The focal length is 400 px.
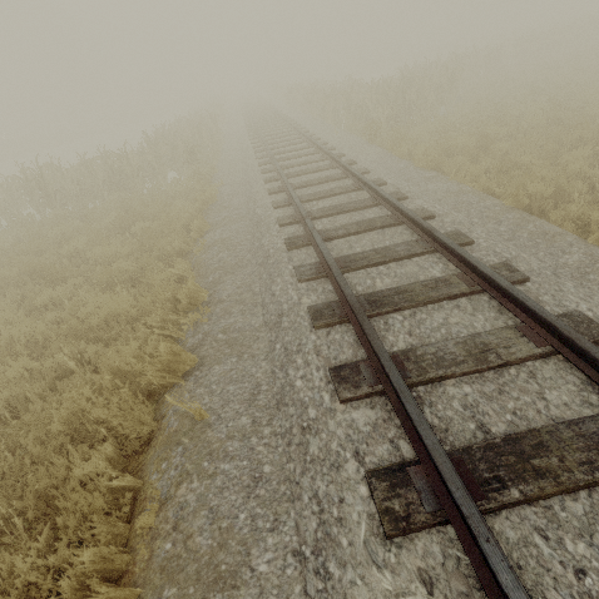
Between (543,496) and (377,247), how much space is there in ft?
14.0

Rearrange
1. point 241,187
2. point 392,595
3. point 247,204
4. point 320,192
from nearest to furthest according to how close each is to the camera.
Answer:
point 392,595
point 320,192
point 247,204
point 241,187

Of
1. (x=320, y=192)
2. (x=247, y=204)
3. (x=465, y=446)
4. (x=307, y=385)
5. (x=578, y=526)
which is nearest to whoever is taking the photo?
(x=578, y=526)

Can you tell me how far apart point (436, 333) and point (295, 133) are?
1526 cm

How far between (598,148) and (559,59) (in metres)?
23.1

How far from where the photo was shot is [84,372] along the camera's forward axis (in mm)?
5394

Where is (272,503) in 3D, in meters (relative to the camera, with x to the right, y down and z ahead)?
(-0.20, 1.52, 2.85)

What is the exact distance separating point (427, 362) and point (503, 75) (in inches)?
994

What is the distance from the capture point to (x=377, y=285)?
5.15 metres

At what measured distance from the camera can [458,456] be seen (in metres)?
2.70

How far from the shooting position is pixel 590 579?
2.00 m

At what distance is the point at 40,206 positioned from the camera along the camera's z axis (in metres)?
15.4

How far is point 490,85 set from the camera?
20.0m

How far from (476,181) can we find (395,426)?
25.1 feet

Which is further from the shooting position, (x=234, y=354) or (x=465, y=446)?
(x=234, y=354)

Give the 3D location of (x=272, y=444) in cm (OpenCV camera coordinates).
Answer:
(-23, 125, 334)

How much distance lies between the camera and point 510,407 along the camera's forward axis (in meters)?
3.08

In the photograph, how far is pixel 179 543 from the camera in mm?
2754

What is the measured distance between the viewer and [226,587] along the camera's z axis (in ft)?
7.80

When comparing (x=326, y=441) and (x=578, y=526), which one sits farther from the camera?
(x=326, y=441)

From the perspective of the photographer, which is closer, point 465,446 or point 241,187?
point 465,446
